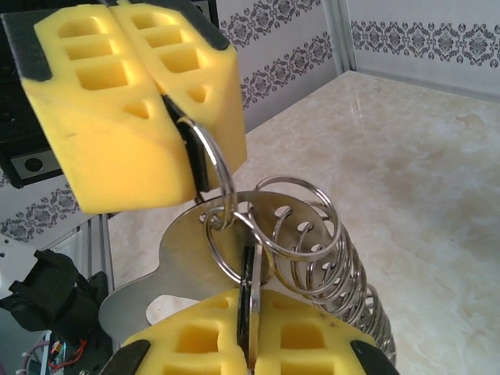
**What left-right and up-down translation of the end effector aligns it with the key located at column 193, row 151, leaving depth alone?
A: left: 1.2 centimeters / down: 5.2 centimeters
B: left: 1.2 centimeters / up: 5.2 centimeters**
B

